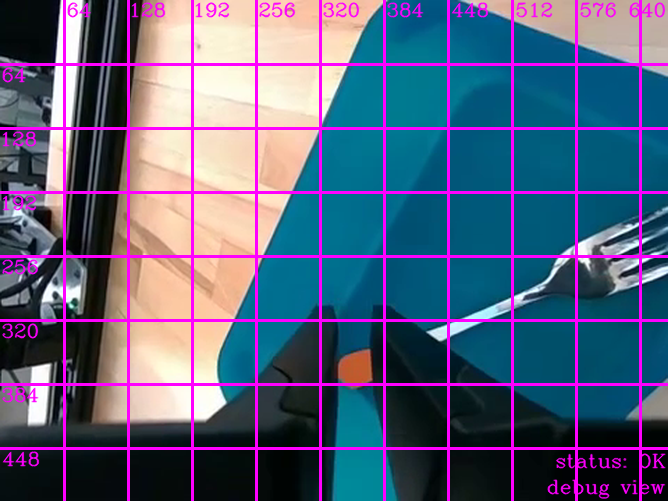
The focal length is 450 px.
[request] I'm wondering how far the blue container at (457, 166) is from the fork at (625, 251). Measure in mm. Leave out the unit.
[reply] 73
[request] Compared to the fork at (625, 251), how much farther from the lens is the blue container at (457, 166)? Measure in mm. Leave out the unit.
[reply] 39
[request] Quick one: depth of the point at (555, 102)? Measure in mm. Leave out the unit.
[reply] 178
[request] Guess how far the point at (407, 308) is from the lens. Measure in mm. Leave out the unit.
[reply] 223
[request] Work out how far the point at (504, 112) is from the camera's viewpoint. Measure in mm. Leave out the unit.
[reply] 190
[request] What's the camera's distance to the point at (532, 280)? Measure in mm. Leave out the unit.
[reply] 188
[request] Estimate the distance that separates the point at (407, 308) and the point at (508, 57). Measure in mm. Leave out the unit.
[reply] 116
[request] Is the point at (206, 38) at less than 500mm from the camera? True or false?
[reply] True.
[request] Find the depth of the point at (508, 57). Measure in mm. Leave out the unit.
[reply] 169
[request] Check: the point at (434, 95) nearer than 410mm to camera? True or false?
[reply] True.
